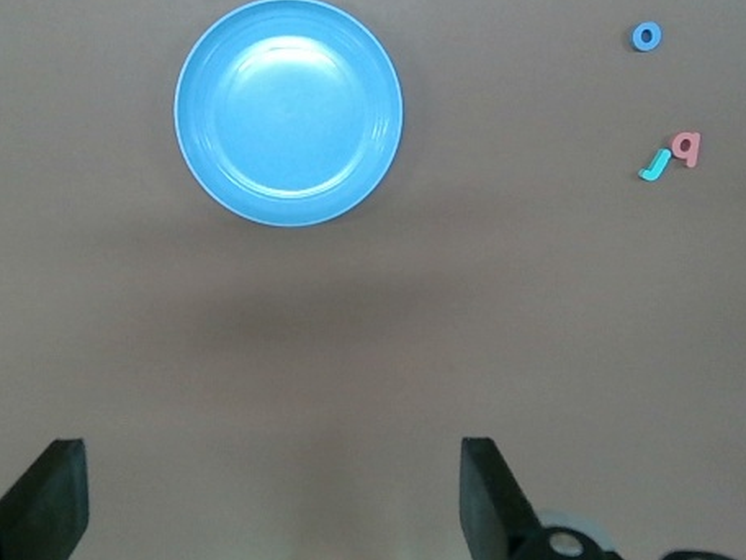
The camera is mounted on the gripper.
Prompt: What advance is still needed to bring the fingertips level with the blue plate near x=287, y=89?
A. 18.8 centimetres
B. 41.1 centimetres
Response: B.

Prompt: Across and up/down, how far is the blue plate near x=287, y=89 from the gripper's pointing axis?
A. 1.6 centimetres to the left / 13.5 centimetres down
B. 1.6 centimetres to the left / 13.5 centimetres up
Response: B.

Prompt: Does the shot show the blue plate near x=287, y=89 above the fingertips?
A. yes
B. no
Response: A.

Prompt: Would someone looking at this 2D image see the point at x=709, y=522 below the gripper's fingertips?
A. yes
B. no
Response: A.

